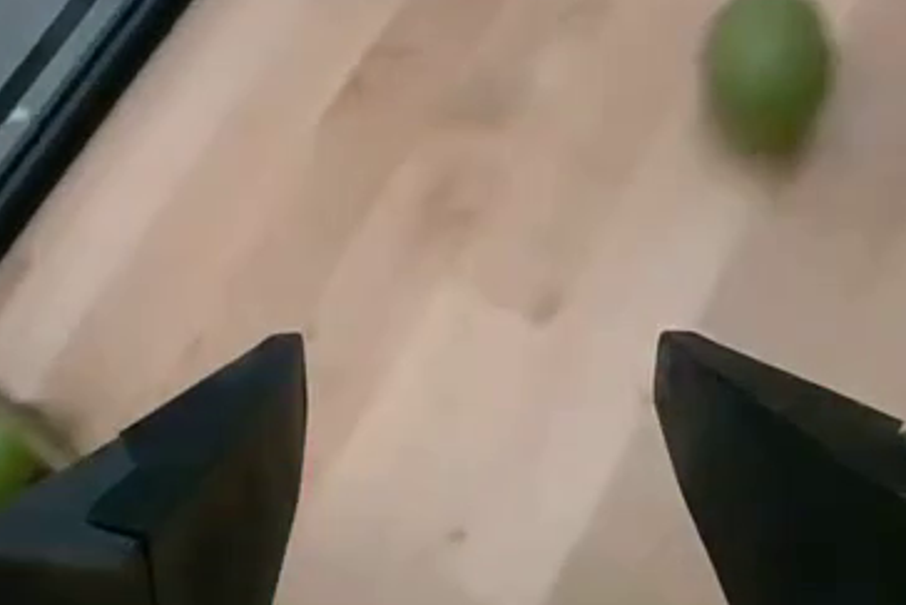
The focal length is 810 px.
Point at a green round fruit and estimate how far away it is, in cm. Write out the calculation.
Pixel: (765, 56)
Edge pixels: (705, 70), (830, 70)
Span in pixels = 830 - 705 = 125 px
Physical span ~ 4.3 cm
Distance = focal length * physical span / span in pixels = 810 * 4.3 / 125 = 27.9 cm
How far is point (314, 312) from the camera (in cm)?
34.0
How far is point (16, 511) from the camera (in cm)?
6.3
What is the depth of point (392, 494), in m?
0.30
